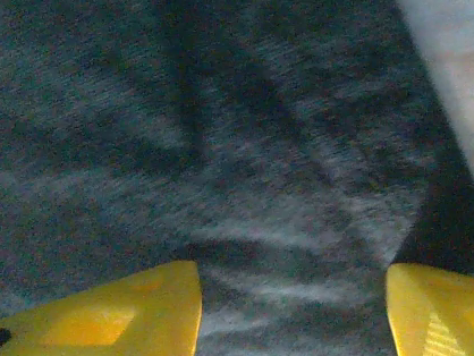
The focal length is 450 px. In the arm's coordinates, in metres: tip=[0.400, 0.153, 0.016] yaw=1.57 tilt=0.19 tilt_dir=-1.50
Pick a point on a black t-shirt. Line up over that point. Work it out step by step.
Black t-shirt: at (95, 68)
Where the gripper would land: (296, 280)
Error right in the image ≈ -0.035 m
Error up in the image ≈ 0.046 m
Image right, in the arm's axes = (cos(yaw), sin(yaw)) = (cos(1.57), sin(1.57)) = (0.001, 1.000)
Image up, in the arm's axes = (-sin(yaw), cos(yaw)) = (-1.000, 0.001)
Move = error right × image right + error up × image up = -0.035 × (0.001, 1.000) + 0.046 × (-1.000, 0.001) = (-0.046, -0.035) m
Goal = tip + move = (0.400, 0.153) + (-0.046, -0.035) = (0.354, 0.118) m
Distance to move = √((-0.046)² + (-0.035)²) = 0.058 m
Lined up to begin with (within 0.02 m)? 0.058 ≥ 0.02, so no
